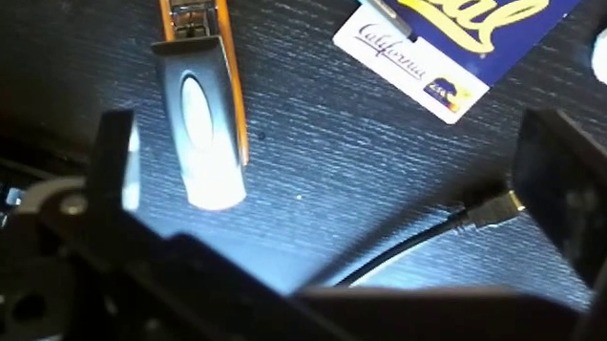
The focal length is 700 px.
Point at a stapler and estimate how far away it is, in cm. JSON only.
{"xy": [198, 67], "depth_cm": 30.7}
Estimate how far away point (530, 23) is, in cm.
38.1
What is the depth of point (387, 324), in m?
0.09
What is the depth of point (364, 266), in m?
0.47
